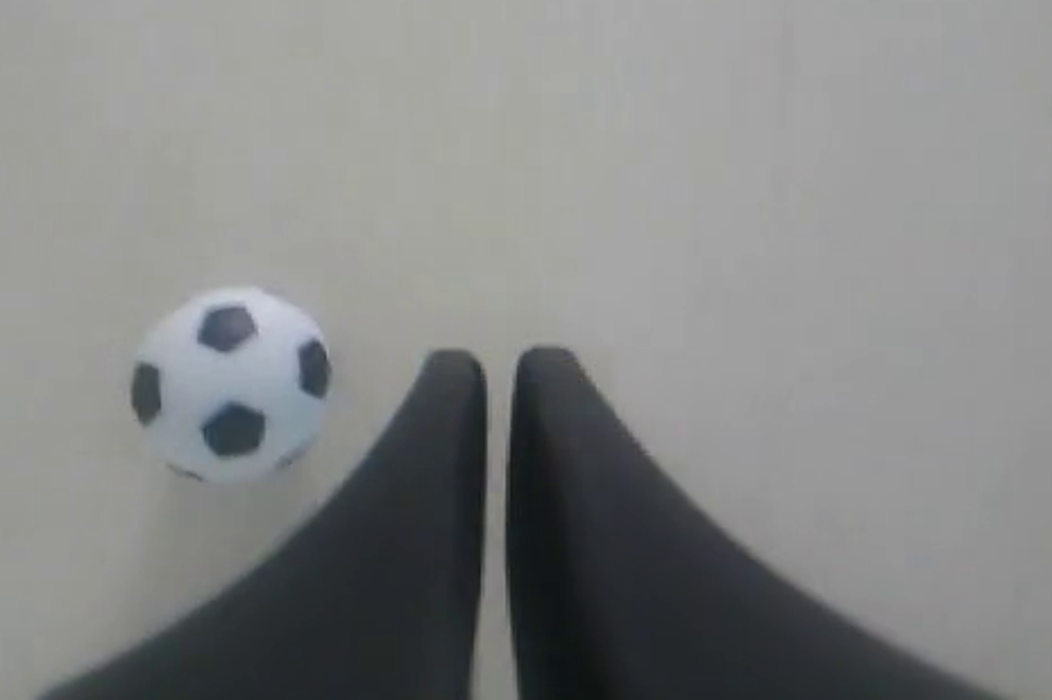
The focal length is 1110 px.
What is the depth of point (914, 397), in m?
0.214
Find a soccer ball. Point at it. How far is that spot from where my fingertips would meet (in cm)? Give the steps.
Where the fingertips would meet: at (516, 484), depth ≈ 12.0 cm
Soccer ball: at (234, 381), depth ≈ 18.6 cm
Forward = object depth − fingertip depth = 18.6 − 12.0 = 6.6 cm
Right of the fingertips ≈ -4.6 cm
Down from the fingertips ≈ 0.1 cm
Total distance = √(forward² + right² + down²) = √(6.6² + (-4.6)² + 0.1²) = 8.0 cm
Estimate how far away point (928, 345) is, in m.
0.215
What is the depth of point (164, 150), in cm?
23.4
